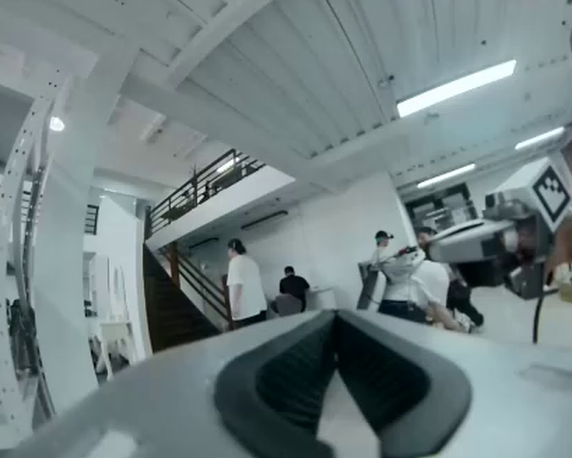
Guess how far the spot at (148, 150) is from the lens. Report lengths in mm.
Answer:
6303mm
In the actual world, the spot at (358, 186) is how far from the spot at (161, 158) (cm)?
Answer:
648.5cm
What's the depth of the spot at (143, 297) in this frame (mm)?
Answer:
2536mm
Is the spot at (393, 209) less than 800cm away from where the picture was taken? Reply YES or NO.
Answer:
YES
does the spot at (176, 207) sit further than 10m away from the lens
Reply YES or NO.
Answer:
NO
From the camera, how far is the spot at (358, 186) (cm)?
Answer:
389.1cm
